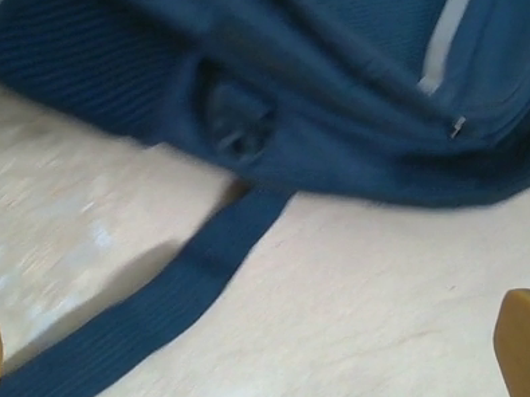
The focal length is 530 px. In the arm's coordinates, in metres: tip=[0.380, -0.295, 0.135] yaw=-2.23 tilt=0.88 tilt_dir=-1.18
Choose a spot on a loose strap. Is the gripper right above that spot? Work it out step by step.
Loose strap: at (149, 305)
Going straight down, the gripper lands at: (76, 296)
Error right in the image ~ 0.026 m
Error up in the image ~ -0.003 m
Image right, in the arm's axes = (cos(yaw), sin(yaw)) = (cos(-2.23), sin(-2.23)) = (-0.612, -0.790)
Image up, in the arm's axes = (-sin(yaw), cos(yaw)) = (0.790, -0.612)
Move = error right * image right + error up * image up = 0.026 * (-0.612, -0.790) + (-0.003) * (0.790, -0.612) = (-0.018, -0.019) m
Goal = tip + move = (0.380, -0.295) + (-0.018, -0.019) = (0.362, -0.314) m
Distance to move = sqrt((-0.018)**2 + (-0.019)**2) = 0.026 m
Lined up (within 0.02 m)? 0.026 >= 0.02, so no
